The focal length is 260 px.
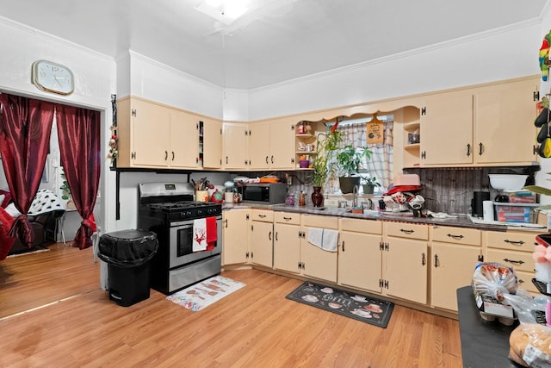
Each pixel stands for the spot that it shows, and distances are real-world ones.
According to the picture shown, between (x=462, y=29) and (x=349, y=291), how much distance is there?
298 centimetres

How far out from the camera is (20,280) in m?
3.33

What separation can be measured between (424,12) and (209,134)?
9.71 feet

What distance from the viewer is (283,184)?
4.04 m

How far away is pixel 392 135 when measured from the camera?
3352 mm

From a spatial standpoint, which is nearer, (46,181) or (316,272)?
(316,272)

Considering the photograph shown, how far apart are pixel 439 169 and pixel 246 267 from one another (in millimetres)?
2828

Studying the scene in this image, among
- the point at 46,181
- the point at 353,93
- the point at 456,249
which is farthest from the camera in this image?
the point at 46,181

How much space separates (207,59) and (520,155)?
348 cm

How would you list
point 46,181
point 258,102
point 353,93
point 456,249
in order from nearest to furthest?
point 456,249 → point 353,93 → point 258,102 → point 46,181

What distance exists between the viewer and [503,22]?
248 cm

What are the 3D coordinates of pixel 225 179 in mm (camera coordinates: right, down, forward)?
(-889, -76, 4637)

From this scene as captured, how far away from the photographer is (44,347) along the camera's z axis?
2068 millimetres

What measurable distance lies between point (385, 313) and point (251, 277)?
1711 mm

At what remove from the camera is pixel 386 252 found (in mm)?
2777

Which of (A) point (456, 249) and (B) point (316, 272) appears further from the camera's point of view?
(B) point (316, 272)

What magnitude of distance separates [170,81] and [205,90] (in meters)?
0.60

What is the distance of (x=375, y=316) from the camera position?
2.56m

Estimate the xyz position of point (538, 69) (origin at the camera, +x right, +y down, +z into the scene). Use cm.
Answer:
(243, -106, 242)

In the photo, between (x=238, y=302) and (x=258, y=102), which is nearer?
(x=238, y=302)

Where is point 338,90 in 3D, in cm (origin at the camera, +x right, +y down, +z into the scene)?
(85, -125, 352)

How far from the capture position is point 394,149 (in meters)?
3.28

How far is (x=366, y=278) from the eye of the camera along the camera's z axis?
290 centimetres
